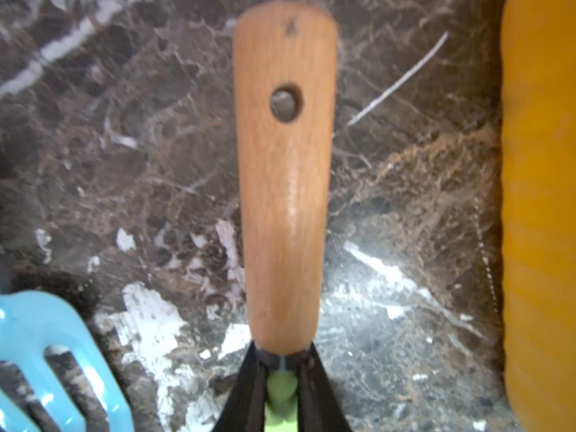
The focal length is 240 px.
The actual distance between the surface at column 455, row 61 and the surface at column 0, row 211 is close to 0.204m.
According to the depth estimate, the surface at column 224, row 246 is 0.111m from the camera.
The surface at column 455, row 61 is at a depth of 0.100m.
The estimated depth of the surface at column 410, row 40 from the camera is 0.098m.
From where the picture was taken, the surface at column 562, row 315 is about 0.083m away.
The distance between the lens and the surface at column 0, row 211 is 0.104m.
